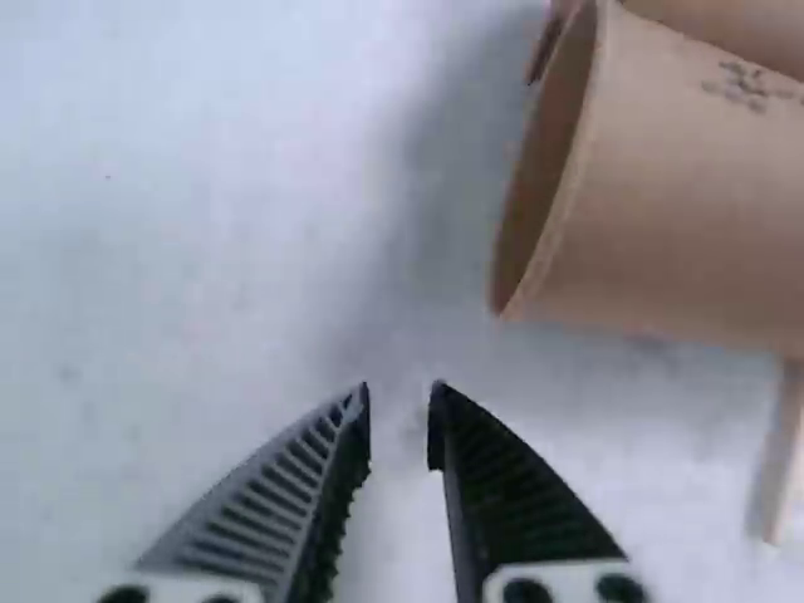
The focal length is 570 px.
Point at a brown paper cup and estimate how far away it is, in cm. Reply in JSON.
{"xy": [655, 220], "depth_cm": 9.3}
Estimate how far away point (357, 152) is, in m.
0.155
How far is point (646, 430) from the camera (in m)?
0.135
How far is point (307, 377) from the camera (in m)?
0.139
